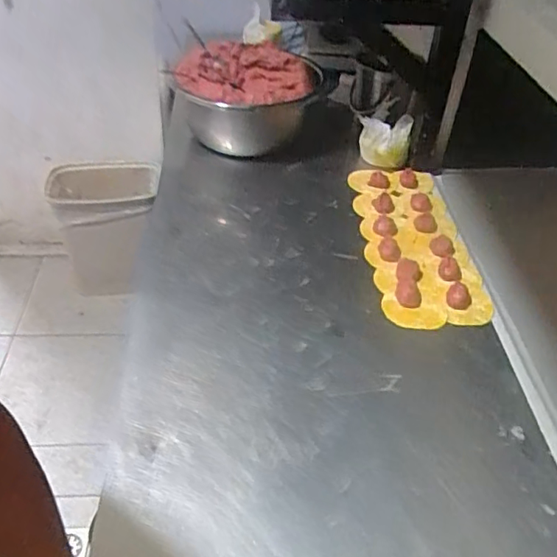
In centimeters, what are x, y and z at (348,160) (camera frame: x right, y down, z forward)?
(12.2, -20.6, 95.5)

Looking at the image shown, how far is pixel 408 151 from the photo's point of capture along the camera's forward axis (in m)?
0.99

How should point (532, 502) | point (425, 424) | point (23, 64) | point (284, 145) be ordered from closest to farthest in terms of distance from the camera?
1. point (532, 502)
2. point (425, 424)
3. point (284, 145)
4. point (23, 64)

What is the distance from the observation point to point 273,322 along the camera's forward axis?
27.69 inches

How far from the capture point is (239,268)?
2.578ft

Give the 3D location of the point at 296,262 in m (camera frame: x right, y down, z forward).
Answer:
(0.026, -0.023, 0.788)

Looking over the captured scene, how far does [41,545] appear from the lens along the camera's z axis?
0.36 m

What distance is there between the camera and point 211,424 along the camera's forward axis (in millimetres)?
595

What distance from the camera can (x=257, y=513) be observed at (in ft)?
1.75

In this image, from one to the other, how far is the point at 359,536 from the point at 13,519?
1.013 feet

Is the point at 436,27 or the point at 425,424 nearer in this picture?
the point at 425,424

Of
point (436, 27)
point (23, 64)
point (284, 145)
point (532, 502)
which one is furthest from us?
point (23, 64)

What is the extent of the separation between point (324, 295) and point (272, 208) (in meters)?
0.19

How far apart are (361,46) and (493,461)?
0.67 metres

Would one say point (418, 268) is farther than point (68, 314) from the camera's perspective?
No

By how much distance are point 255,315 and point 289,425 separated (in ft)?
0.54

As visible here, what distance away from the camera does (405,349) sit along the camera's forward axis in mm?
686

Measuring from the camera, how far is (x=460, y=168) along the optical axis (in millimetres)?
1042

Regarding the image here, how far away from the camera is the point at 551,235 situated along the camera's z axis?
1.21 meters

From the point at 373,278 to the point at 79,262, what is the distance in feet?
4.14

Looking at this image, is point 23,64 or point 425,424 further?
point 23,64

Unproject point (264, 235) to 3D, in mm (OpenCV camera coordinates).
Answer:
(-21, -66, 836)

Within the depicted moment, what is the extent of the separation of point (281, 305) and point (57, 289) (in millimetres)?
1297
